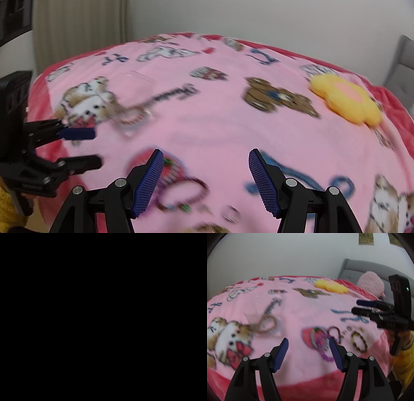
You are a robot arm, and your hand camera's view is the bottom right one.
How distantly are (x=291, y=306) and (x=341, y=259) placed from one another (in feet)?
5.308

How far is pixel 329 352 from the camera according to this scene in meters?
0.168

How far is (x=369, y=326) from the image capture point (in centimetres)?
27.6

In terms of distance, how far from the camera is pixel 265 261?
84.2 cm

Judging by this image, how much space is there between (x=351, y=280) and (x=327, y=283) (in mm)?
779

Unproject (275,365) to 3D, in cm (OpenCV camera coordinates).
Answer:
(-3.3, 4.6, 6.4)

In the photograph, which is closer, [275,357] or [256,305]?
[275,357]

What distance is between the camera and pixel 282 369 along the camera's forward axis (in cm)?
12.3

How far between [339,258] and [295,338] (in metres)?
1.702

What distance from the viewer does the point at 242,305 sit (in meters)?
0.248

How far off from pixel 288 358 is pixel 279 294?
1.116 ft

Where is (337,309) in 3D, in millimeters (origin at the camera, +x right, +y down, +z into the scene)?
(133, -50, 354)

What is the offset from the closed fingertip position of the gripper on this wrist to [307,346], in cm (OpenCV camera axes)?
(-0.5, 2.6, 4.0)

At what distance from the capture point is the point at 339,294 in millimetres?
553

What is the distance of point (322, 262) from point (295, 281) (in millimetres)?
887

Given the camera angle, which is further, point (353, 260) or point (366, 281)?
point (353, 260)

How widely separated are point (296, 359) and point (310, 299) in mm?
287

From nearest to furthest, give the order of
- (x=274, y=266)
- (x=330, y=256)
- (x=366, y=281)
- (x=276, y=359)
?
1. (x=276, y=359)
2. (x=366, y=281)
3. (x=274, y=266)
4. (x=330, y=256)

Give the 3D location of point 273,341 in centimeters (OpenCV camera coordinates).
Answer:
(-8.2, 5.1, 16.5)

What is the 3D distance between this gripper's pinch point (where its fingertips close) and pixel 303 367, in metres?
0.059

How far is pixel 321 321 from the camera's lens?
0.257 m

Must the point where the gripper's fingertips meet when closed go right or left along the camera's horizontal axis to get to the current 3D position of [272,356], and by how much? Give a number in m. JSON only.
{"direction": "left", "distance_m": 0.040}

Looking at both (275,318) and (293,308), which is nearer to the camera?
(275,318)

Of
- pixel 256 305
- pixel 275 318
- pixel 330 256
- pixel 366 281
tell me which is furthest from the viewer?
pixel 330 256

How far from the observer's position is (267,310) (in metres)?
0.255

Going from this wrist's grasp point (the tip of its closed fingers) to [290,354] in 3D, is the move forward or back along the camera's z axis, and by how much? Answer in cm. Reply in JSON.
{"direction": "forward", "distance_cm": 2.0}

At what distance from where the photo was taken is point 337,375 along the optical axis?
0.129 m
